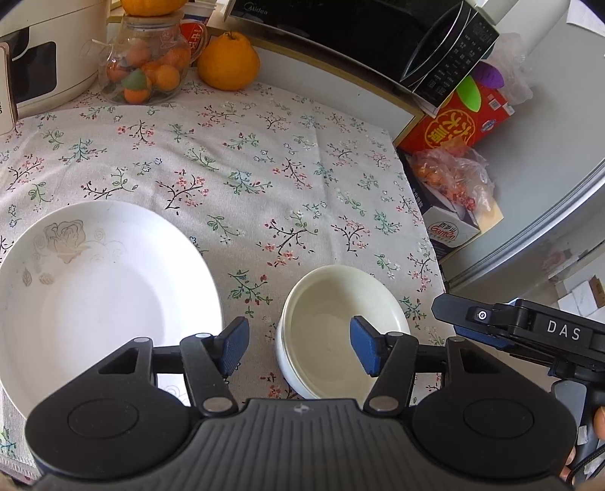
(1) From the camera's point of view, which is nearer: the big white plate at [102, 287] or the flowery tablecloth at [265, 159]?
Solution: the big white plate
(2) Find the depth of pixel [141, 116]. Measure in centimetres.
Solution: ~27.9 cm
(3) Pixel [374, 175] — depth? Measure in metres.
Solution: ~0.437 m
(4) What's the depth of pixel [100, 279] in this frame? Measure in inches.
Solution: ~6.6 in
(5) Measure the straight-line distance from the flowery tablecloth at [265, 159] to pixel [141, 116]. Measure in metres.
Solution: ~0.173 m
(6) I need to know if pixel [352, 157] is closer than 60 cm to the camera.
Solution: yes
